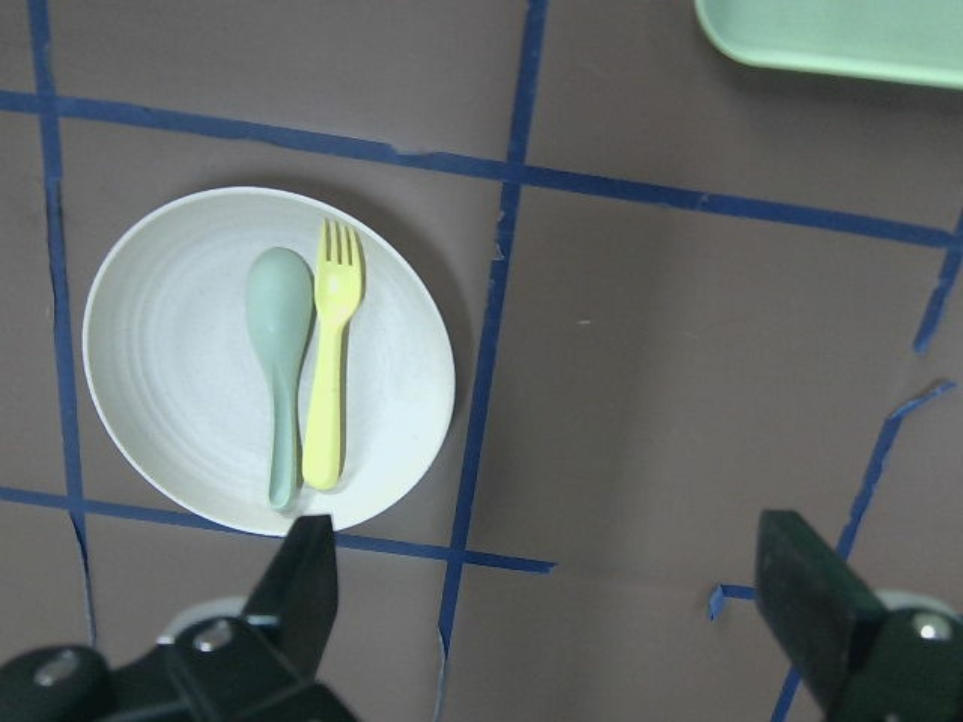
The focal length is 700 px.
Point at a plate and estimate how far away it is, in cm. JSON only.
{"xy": [175, 379], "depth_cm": 39.8}
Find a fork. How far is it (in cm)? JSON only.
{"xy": [339, 274], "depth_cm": 36.8}
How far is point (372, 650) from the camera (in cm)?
46.6
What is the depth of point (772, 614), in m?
0.136
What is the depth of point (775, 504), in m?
0.425
